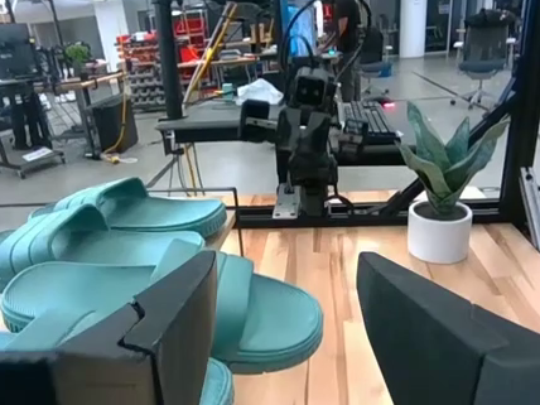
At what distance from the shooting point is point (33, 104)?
3.94m

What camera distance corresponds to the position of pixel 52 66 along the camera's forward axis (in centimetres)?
411.8

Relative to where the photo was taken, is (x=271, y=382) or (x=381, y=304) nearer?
(x=381, y=304)

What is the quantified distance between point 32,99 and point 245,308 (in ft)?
14.54

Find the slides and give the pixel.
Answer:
(110, 263)

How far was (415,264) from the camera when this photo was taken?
655 millimetres

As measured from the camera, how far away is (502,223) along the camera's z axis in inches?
29.43

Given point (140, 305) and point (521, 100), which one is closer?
point (140, 305)

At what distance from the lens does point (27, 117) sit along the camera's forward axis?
3.94m

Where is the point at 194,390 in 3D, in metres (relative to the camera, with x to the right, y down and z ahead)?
(-0.015, 0.038, 0.082)

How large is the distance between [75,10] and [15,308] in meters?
4.78

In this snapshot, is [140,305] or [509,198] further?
[509,198]

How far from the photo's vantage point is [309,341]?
32.9 centimetres

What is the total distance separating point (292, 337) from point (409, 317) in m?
0.27

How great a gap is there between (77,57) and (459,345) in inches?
191.76

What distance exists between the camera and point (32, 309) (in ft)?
1.04

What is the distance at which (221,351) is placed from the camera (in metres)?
0.32

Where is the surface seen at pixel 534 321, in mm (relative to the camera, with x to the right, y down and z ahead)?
(330, 148, 526)
